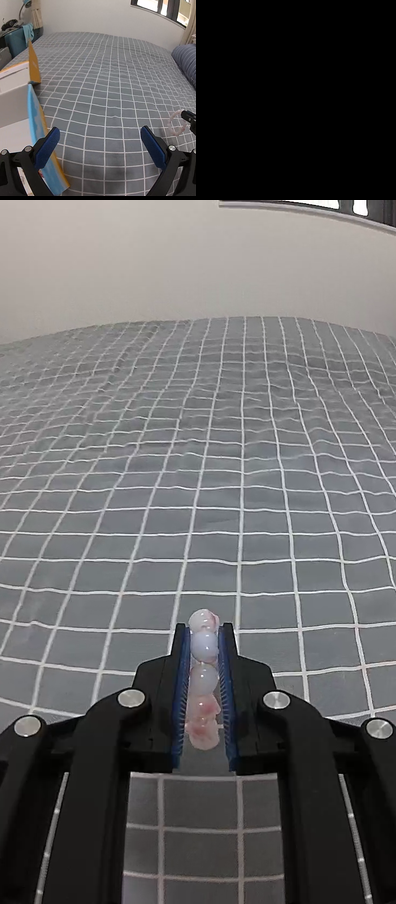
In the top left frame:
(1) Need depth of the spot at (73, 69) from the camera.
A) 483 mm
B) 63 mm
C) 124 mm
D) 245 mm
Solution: A) 483 mm
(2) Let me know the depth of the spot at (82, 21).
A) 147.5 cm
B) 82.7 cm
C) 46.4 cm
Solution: B) 82.7 cm
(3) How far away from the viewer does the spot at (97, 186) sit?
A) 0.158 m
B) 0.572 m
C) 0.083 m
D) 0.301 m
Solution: A) 0.158 m
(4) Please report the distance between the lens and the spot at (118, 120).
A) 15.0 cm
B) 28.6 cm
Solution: B) 28.6 cm
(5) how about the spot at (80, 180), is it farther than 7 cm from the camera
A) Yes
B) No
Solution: A) Yes
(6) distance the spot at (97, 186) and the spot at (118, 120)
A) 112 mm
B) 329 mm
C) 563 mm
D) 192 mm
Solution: D) 192 mm
